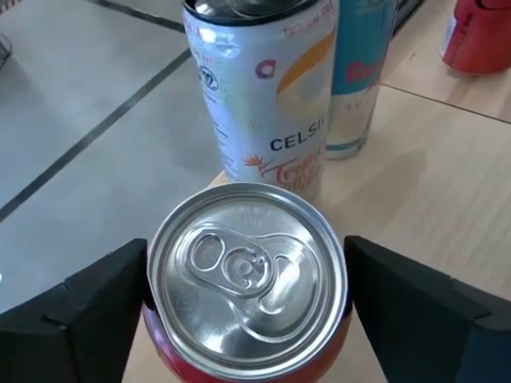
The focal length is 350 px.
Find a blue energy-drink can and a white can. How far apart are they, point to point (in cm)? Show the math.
Blue energy-drink can: pixel (349, 113), depth ≈ 21.7 cm
White can: pixel (262, 42), depth ≈ 11.3 cm
Offset in the image plane ≈ 6.9 cm
Depth offset = 21.7 - 11.3 = 10.4 cm
Total distance = √(offset in the image plane² + depth offset²) = √(6.9² + 10.4²) = 12.5 cm
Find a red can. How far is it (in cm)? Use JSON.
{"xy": [494, 25], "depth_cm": 28.8}
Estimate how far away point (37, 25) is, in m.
2.639
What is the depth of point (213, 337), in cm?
8.7
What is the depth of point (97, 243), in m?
1.390
